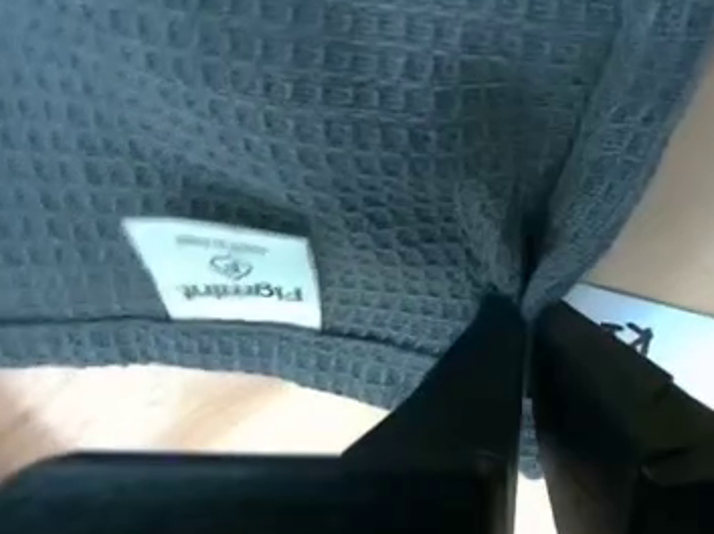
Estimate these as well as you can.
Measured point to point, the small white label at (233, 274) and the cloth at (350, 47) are 4.6 cm apart.
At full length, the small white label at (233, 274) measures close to 3.1 cm.
